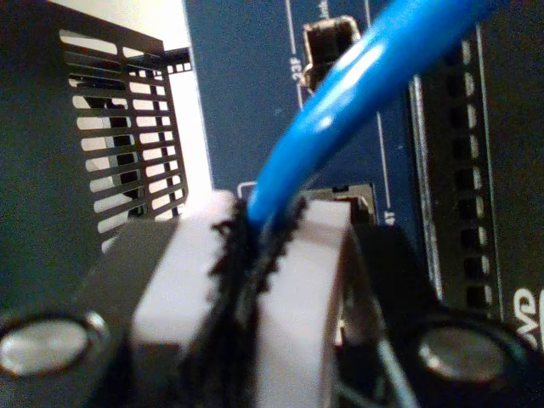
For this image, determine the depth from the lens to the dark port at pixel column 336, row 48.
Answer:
Somewhere near 112 mm.
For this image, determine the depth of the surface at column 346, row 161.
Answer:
Somewhere near 115 mm.
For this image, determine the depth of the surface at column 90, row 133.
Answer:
Somewhere near 370 mm.
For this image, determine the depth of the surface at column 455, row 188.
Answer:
Somewhere near 101 mm.
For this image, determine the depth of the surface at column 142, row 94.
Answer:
Somewhere near 475 mm.
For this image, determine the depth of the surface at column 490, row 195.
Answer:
Somewhere near 100 mm.
